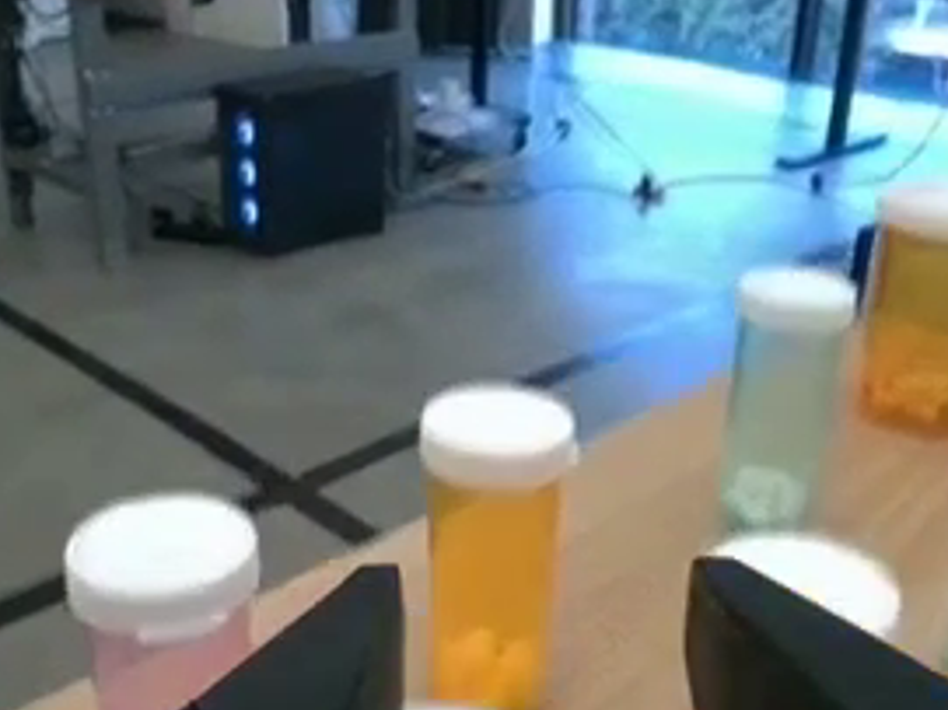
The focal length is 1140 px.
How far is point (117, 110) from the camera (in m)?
2.962
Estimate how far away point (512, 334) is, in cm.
281.7
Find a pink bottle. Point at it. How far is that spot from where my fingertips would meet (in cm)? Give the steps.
Where the fingertips would meet: pixel (543, 614), depth: about 11.0 cm
Pink bottle: pixel (159, 557), depth: about 16.0 cm
Ahead = object depth - fingertip depth = 16.0 - 11.0 = 5.0 cm
Right of the fingertips: about -5.0 cm
Down from the fingertips: about 0.1 cm
Straight-line distance = sqrt(ahead^2 + right^2 + down^2) = sqrt(5.0^2 + (-5.0)^2 + 0.1^2) = 7.1 cm
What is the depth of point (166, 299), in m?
2.981
